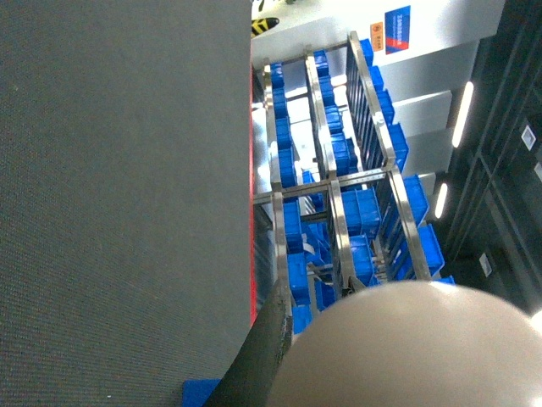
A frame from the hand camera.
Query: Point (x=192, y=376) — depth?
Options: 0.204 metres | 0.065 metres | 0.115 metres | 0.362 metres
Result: 0.362 metres
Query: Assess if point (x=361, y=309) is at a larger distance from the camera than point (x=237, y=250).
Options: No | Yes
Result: No
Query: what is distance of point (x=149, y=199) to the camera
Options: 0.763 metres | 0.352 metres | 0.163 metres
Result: 0.352 metres
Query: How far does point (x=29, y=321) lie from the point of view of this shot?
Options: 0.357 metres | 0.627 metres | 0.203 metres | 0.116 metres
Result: 0.203 metres
